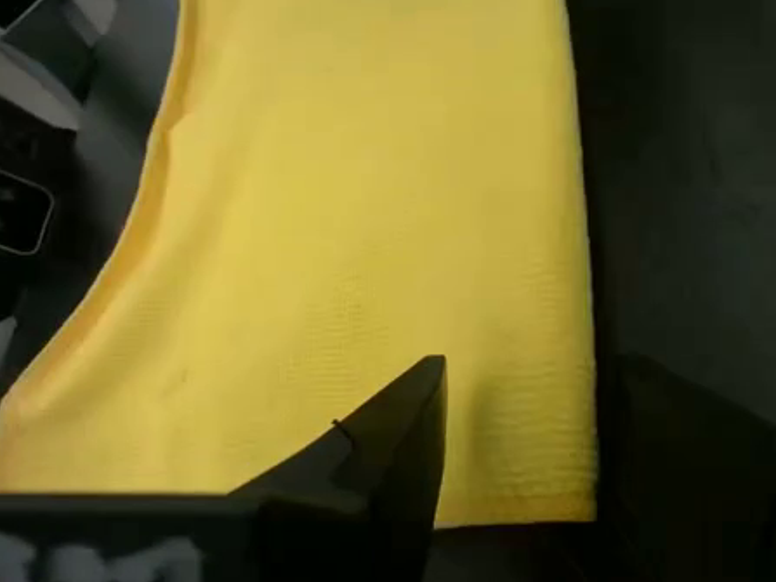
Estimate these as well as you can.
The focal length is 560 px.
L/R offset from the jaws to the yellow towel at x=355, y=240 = Left: 43 millimeters
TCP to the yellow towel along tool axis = 54 millimeters
